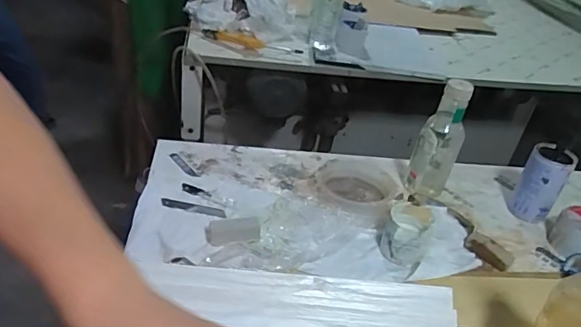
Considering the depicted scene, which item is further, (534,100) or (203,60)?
(534,100)

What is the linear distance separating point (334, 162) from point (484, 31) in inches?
43.16

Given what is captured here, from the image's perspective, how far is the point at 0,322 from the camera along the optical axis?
147.7 cm

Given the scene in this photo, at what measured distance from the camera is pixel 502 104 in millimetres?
1822

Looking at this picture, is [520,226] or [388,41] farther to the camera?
[388,41]

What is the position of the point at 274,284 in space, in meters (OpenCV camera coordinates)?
(-0.013, 0.098, 0.396)

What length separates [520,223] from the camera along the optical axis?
2.698 feet

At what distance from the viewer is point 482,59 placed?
1.468 meters

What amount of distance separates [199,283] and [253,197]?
0.383 metres

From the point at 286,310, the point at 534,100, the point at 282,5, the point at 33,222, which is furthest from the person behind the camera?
the point at 534,100

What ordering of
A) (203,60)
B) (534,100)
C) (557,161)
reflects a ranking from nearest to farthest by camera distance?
(557,161) < (203,60) < (534,100)

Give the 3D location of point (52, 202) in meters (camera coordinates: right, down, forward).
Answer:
(-0.150, 0.025, 0.306)

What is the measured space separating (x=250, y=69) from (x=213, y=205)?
22.31 inches

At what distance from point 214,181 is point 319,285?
16.97 inches

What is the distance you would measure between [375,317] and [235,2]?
1.203 meters

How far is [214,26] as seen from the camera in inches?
51.47

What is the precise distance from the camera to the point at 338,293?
1.304 ft

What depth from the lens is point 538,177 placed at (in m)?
0.798

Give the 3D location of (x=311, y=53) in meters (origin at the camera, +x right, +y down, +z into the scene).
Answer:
(0.055, -0.282, 1.274)

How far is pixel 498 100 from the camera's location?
5.976 feet

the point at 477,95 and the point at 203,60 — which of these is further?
the point at 477,95

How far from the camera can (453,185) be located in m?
0.902

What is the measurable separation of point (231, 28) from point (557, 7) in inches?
51.67
